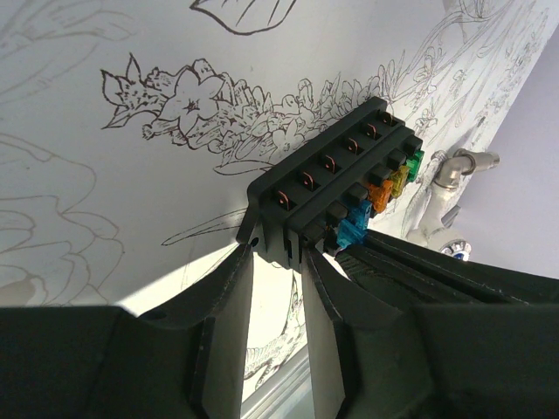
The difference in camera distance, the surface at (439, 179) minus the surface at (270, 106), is 25.4 centimetres.
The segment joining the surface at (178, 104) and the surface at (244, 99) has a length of 2.6 centimetres.
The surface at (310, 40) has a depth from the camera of 12.4 centimetres.
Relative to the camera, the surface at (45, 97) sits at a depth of 7.3 centimetres.
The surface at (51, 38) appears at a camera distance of 6.9 centimetres.
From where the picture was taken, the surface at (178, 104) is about 9.8 centimetres away.
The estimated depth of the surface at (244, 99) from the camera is 11.6 centimetres.
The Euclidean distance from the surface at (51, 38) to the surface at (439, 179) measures 38.5 centimetres.
